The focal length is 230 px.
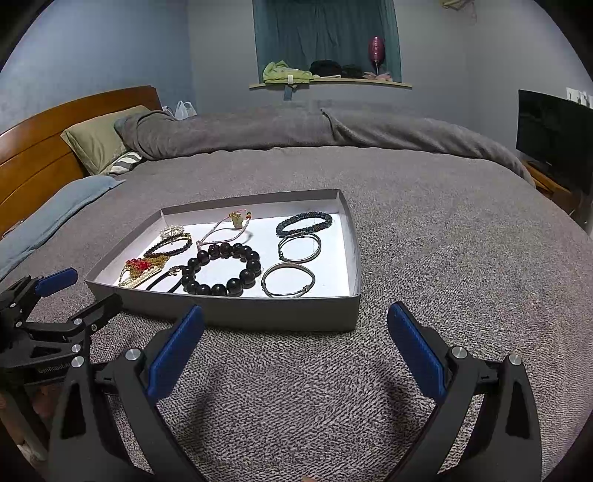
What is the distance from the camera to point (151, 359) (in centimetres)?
6.3

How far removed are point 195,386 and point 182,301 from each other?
0.064m

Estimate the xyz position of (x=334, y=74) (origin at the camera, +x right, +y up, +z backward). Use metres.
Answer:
(0.400, 1.666, -1.775)

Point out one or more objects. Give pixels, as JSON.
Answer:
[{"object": "dark braided bracelet", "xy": [304, 223]}]

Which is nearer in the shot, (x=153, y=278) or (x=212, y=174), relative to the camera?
(x=153, y=278)

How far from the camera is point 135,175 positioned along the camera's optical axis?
72.9 cm

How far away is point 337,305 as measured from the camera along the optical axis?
0.139 metres

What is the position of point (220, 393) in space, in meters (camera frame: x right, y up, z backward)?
(-0.047, -0.096, -0.118)

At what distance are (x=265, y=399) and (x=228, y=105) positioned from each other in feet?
8.304

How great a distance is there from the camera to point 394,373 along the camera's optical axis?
4.60 inches

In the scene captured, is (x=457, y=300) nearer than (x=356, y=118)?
Yes

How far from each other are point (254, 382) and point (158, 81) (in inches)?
89.38

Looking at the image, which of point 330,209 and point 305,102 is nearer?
point 330,209

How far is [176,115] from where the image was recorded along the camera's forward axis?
5.460 feet

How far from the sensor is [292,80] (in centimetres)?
177.3

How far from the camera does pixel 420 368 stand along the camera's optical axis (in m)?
0.070

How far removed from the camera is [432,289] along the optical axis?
0.558ft

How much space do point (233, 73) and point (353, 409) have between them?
8.460 feet
